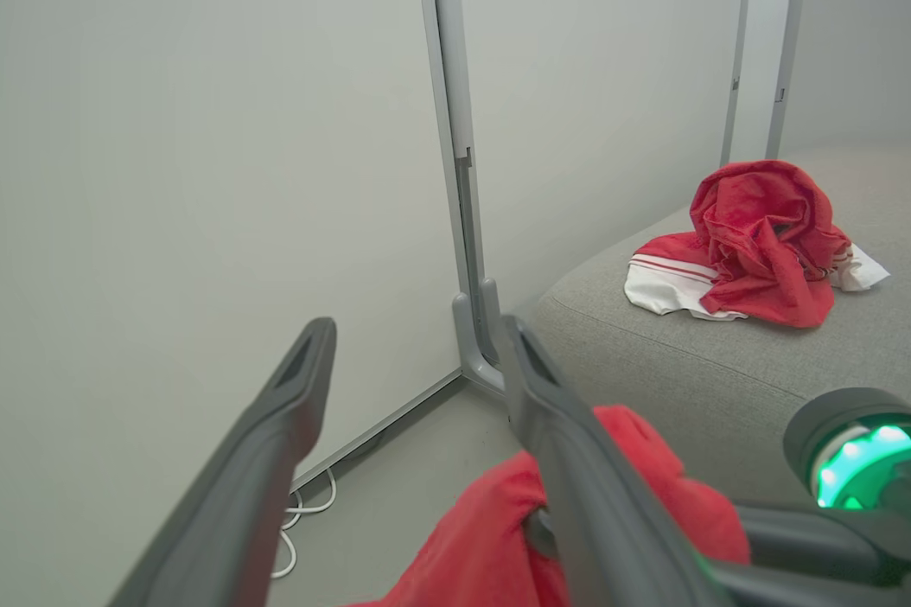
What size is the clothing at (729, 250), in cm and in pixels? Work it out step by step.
Physical size: about 16.8 cm
Endpoints: (692, 204), (790, 325)
Size in the image = sqrt((790 - 692)^2 + (325 - 204)^2) = 156 px
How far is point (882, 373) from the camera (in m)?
0.334
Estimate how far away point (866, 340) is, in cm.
36.2
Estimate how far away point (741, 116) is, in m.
1.355
